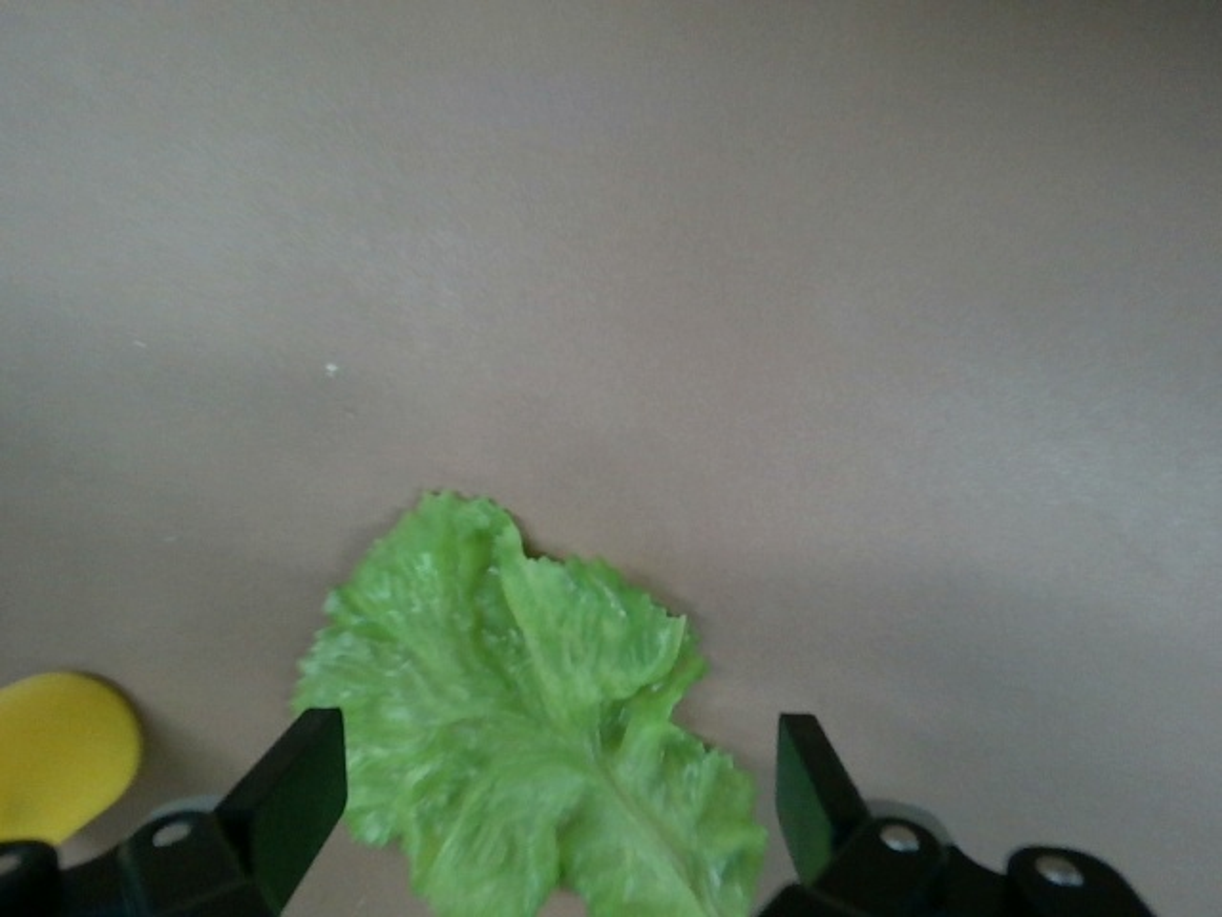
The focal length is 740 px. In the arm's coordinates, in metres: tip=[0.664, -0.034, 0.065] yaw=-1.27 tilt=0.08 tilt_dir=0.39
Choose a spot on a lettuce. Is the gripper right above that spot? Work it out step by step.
Lettuce: at (506, 686)
Spot straight below the gripper: (577, 667)
Gap right in the picture ≈ -0.022 m
Gap up in the picture ≈ -0.009 m
Picture right, in the arm's axes = (cos(yaw), sin(yaw)) = (cos(-1.27), sin(-1.27)) = (0.296, -0.955)
Picture up, in the arm's axes = (-sin(yaw), cos(yaw)) = (0.955, 0.296)
Move = gap right × picture right + gap up × picture up = -0.022 × (0.296, -0.955) + (-0.009) × (0.955, 0.296) = (-0.015, 0.018) m
Target = tip + move = (0.664, -0.034) + (-0.015, 0.018) = (0.649, -0.016) m
Distance to move = √((-0.015)² + 0.018²) = 0.023 m
Lined up (within 0.02 m)? 0.023 ≥ 0.02, so no
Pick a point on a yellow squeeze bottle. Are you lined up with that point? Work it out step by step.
Yellow squeeze bottle: at (69, 730)
Spot straight below the gripper: (577, 667)
Gap right in the picture ≈ -0.144 m
Gap up in the picture ≈ -0.016 m
Picture right, in the arm's axes = (cos(yaw), sin(yaw)) = (cos(-1.27), sin(-1.27)) = (0.296, -0.955)
Picture up, in the arm's axes = (-sin(yaw), cos(yaw)) = (0.955, 0.296)
Move = gap right × picture right + gap up × picture up = -0.144 × (0.296, -0.955) + (-0.016) × (0.955, 0.296) = (-0.058, 0.133) m
Target = tip + move = (0.664, -0.034) + (-0.058, 0.133) = (0.606, 0.099) m
Distance to move = √((-0.058)² + 0.133²) = 0.145 m
Lined up (within 0.02 m)? 0.145 ≥ 0.02, so no
